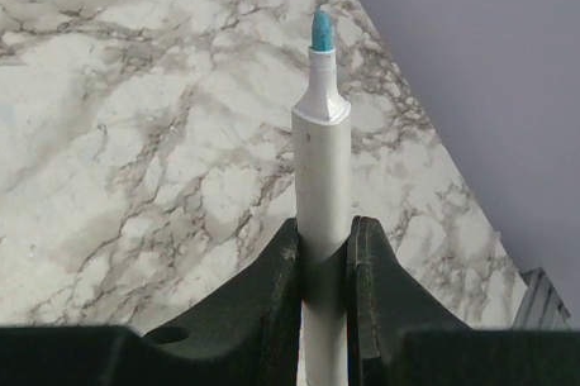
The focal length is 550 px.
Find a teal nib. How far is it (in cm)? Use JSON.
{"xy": [322, 36], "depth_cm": 10.7}
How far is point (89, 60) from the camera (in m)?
0.391
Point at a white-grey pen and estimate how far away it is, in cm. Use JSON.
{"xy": [322, 108], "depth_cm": 11.2}
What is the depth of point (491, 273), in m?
0.717
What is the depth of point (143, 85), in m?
0.420
